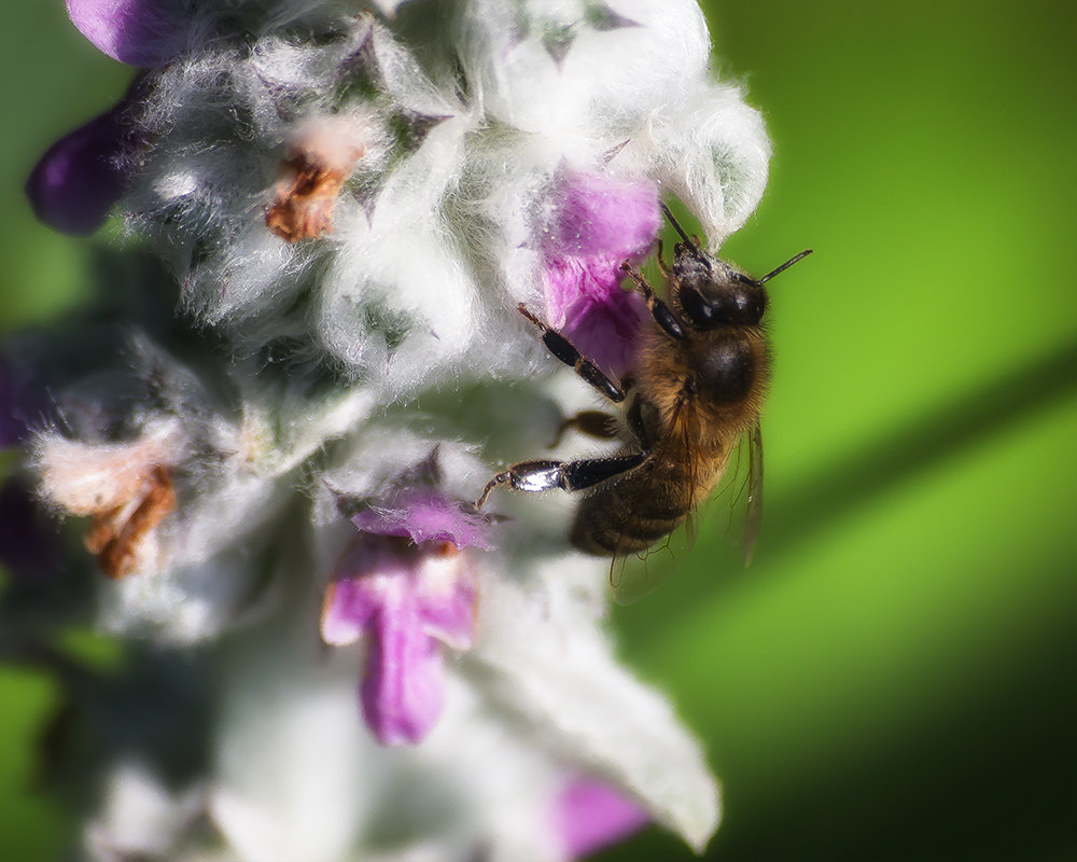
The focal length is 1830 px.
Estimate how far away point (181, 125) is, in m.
0.062
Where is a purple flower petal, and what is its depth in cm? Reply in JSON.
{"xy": [402, 626], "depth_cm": 6.7}
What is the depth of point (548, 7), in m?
0.059
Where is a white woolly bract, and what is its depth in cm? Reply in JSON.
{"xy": [589, 696], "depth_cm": 7.3}
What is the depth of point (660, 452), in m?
0.072
